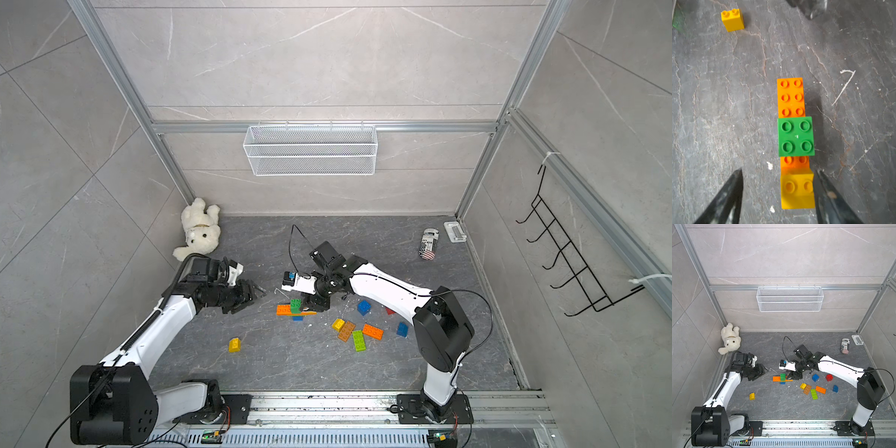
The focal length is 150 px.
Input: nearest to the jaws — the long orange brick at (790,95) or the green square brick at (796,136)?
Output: green square brick
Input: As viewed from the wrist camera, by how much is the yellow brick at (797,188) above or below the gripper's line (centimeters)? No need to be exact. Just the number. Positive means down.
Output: 4
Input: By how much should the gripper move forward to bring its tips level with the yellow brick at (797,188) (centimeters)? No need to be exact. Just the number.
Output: 2
